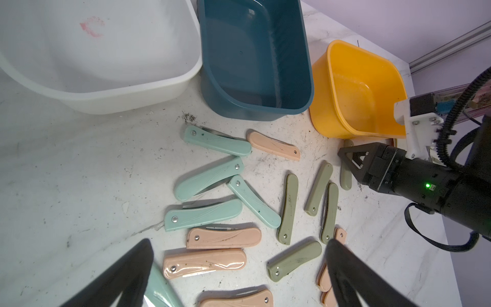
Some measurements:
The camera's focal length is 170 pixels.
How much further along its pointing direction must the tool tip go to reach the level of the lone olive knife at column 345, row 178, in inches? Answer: 8.5 inches.
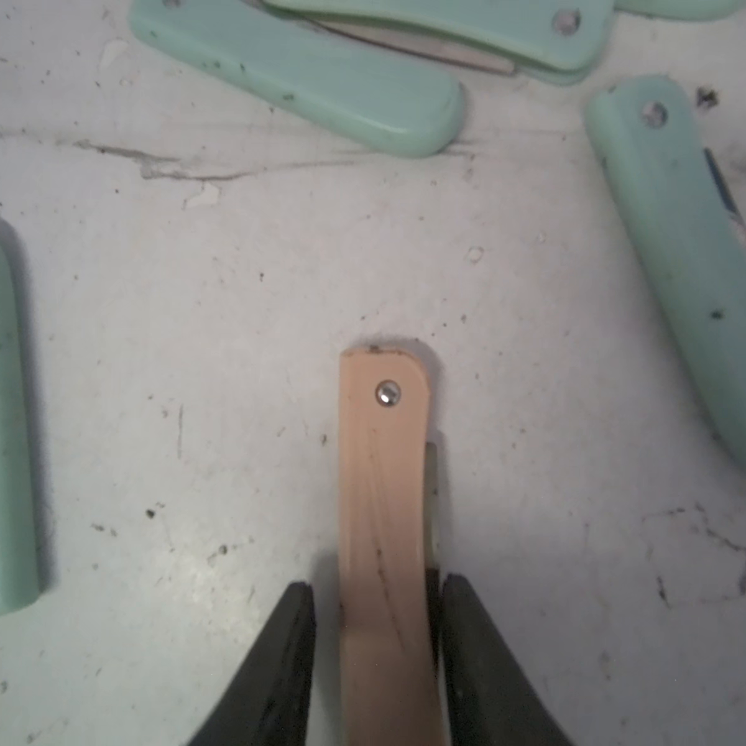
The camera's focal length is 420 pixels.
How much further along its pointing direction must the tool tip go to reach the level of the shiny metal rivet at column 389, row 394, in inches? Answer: 0.8 inches.
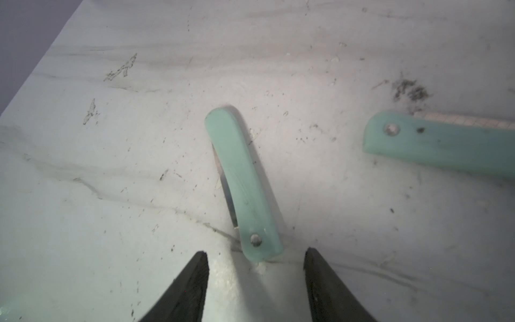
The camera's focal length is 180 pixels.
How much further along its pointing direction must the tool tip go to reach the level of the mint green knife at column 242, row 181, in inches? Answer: 1.3 inches.
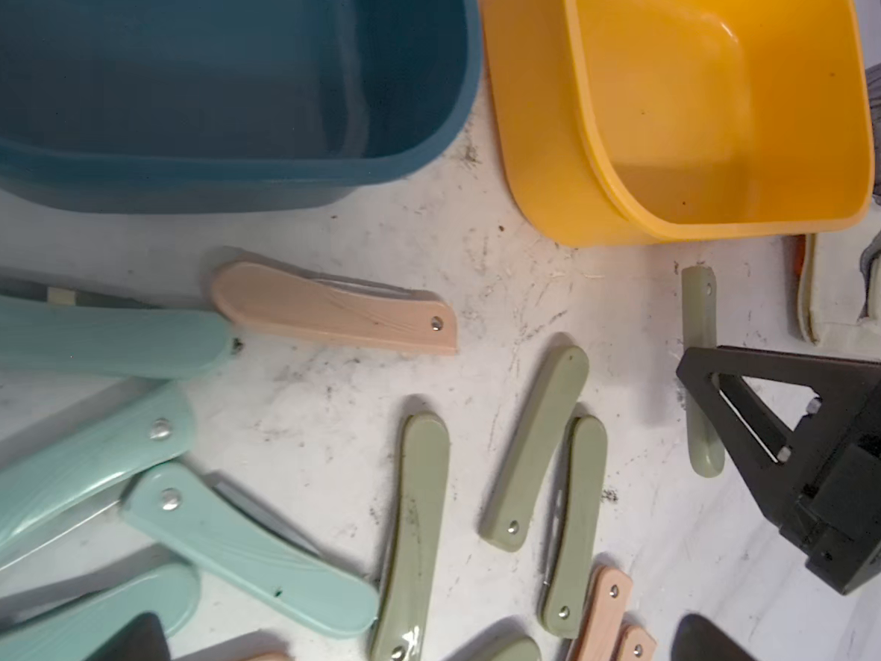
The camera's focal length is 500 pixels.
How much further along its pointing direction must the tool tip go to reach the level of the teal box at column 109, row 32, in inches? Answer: 5.2 inches.
